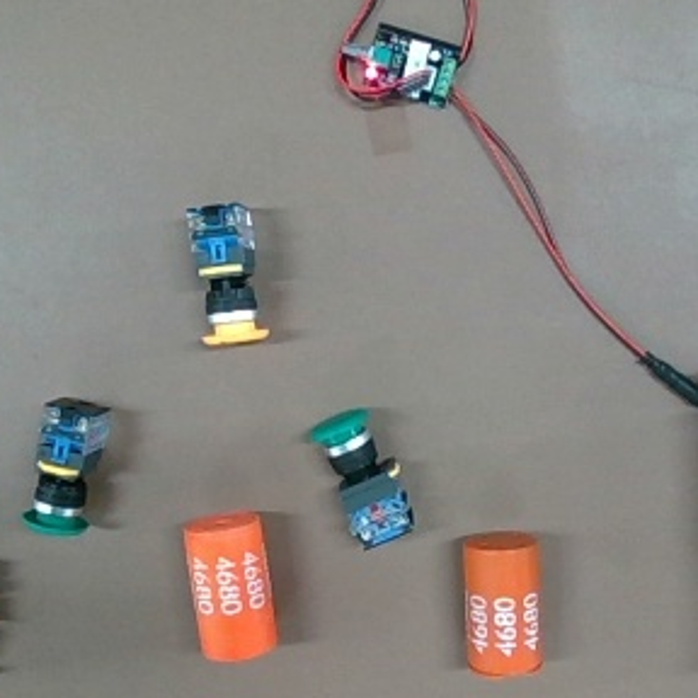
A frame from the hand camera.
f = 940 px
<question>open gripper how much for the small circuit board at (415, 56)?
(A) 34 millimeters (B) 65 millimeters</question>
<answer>(A)</answer>
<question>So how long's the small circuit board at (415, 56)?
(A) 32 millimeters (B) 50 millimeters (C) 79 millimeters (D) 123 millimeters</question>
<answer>(B)</answer>
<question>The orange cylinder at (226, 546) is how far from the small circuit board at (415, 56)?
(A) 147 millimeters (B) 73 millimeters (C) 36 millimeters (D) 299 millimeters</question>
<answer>(D)</answer>
